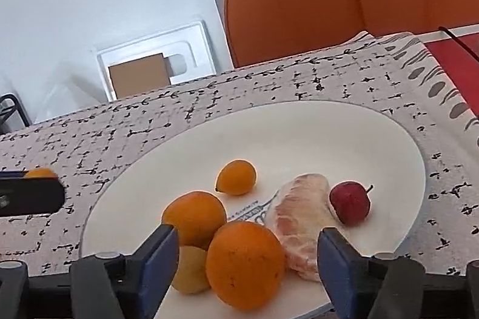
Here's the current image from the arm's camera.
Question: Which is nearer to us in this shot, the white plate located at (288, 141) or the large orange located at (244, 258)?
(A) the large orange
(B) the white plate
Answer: A

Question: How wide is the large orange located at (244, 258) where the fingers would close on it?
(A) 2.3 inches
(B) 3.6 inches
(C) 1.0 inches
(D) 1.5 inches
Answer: D

